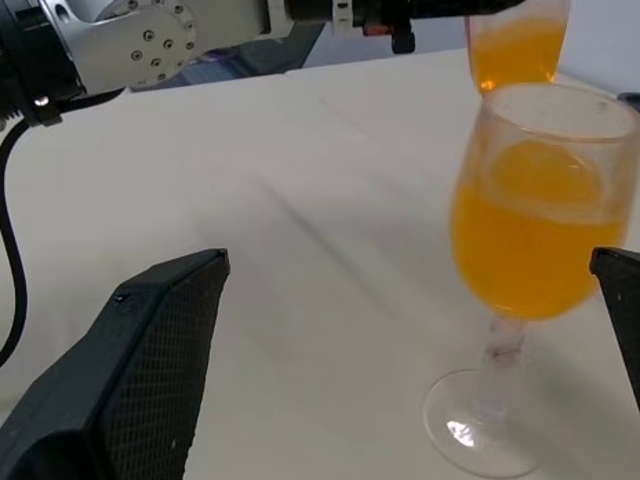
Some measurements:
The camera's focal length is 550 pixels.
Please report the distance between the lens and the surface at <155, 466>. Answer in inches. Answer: Maybe 2.8 in.
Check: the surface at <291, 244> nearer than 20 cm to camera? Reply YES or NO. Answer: NO
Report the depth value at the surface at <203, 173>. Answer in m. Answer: Roughly 0.490 m from the viewpoint.
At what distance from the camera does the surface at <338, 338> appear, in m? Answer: The depth is 0.328 m.
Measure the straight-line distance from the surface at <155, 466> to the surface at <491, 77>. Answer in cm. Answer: That's roughly 29.8 cm.
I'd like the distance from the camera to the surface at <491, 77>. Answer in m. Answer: Close to 0.313 m.
